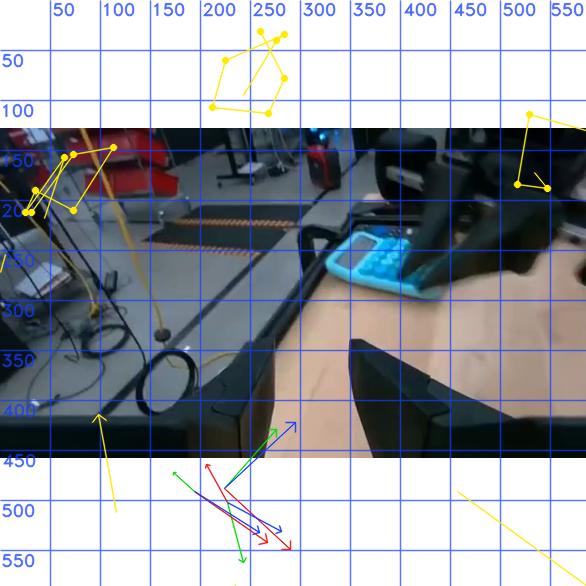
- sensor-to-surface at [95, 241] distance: 3.37m
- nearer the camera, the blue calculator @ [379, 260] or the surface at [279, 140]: the blue calculator @ [379, 260]
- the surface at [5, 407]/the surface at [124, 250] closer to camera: the surface at [5, 407]
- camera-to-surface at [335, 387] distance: 0.30m
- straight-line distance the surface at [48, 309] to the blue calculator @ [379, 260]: 2.58m
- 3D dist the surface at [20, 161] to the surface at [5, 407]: 1.39m
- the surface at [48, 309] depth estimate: 2.20m
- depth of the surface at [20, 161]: 1.83m
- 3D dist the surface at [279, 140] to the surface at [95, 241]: 2.75m
